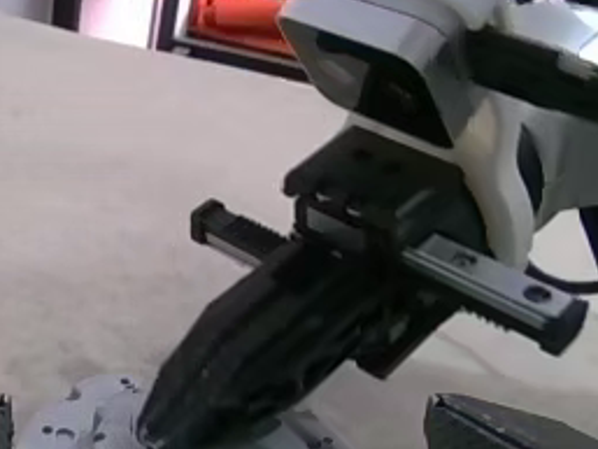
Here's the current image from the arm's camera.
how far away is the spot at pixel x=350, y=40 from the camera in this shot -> approximately 0.208m
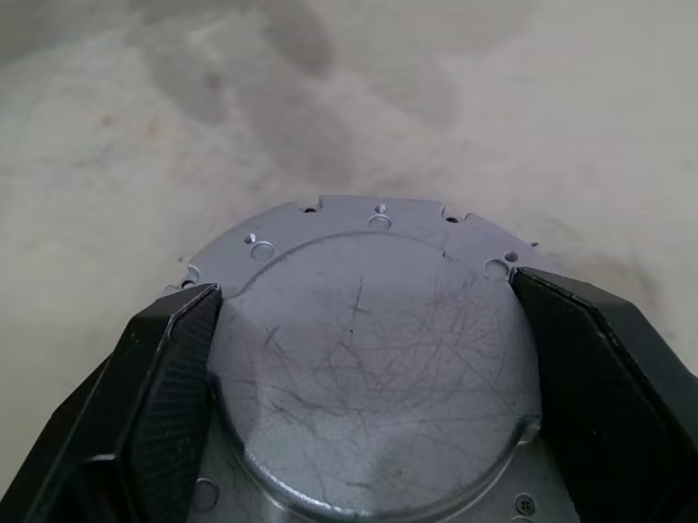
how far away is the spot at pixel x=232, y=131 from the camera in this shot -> approximately 0.183m
